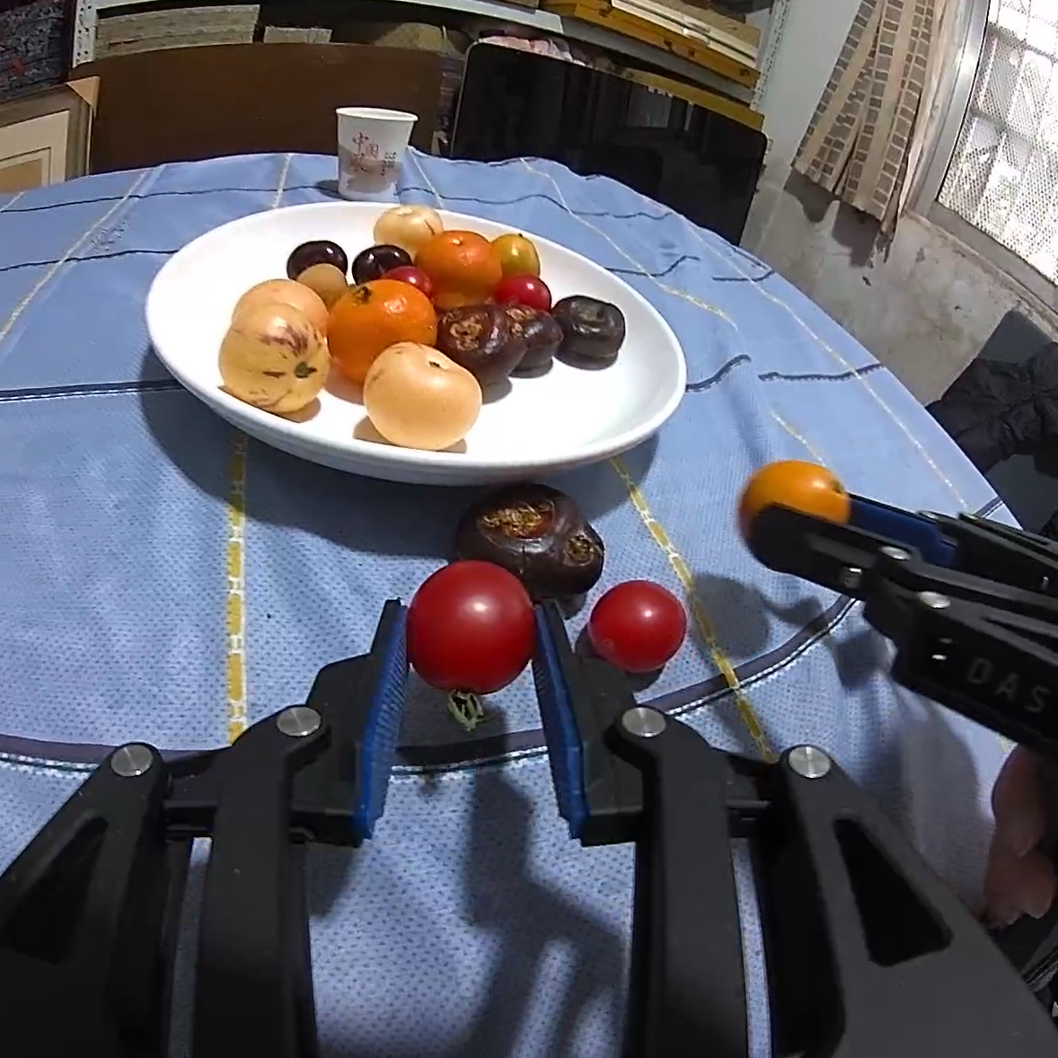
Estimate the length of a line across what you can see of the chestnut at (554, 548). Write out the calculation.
Physical size ≈ 4.7 cm
Endpoints: (472, 504), (601, 574)
Apparent size = √((601 − 472)² + (574 − 504)²) = 147 px
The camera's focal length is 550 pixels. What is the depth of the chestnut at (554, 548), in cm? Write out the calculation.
Depth = focal length × physical size / apparent size = 550 × 4.7 / 147 = 17.6 cm
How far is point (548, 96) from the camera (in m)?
1.085
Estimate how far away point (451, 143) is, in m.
1.145
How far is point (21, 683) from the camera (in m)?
0.114
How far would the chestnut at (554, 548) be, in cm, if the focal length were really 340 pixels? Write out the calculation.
Depth = focal length × physical size / apparent size = 340 × 4.7 / 147 = 10.9 cm
